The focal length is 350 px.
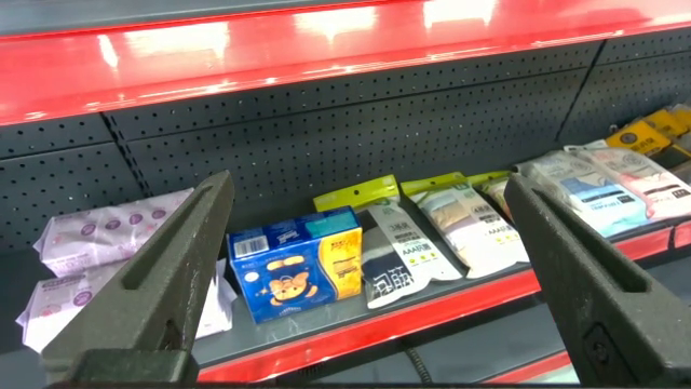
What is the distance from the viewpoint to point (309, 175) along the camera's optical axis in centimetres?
66.2

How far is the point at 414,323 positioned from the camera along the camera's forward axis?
530 millimetres

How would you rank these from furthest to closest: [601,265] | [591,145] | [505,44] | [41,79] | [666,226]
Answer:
[591,145], [666,226], [505,44], [41,79], [601,265]

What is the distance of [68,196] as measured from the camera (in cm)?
55.6

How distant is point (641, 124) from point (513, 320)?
552 mm

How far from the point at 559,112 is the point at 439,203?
1.224ft

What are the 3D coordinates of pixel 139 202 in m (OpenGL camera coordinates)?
(-0.330, -0.006, -0.552)

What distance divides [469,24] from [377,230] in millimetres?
384

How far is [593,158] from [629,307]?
2.614ft

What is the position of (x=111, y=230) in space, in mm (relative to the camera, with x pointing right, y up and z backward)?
(-358, -48, -528)

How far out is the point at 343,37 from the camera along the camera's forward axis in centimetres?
21.1

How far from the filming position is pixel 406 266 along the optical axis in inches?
20.59

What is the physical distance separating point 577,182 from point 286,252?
0.561 metres

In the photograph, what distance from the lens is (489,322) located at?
0.929 m

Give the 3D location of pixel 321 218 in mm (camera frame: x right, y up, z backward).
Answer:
(-36, -26, -454)

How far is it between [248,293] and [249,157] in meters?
0.251

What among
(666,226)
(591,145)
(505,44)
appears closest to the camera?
(505,44)

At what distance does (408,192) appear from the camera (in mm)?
680

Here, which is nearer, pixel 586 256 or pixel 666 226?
pixel 586 256

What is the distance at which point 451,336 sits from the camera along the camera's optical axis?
90.0 centimetres

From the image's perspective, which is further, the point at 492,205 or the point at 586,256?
the point at 492,205

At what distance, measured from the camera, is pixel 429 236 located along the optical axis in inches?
23.60
